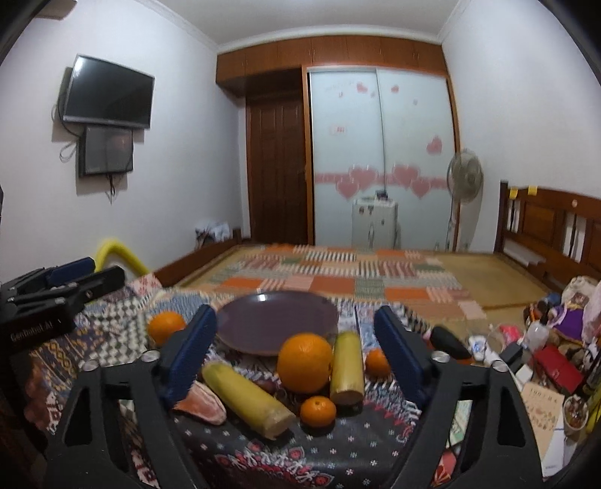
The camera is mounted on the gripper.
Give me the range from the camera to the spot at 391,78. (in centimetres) Roughly 168.0cm from the viewpoint.
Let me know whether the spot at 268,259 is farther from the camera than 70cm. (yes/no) yes
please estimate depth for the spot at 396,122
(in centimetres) The spot at 396,122 sits about 181.5cm away.
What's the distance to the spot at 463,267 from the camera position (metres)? Its depth is about 1.017m.
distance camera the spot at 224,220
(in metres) Approximately 2.598m.
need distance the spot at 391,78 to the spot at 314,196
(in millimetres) About 1502mm, straight-line.
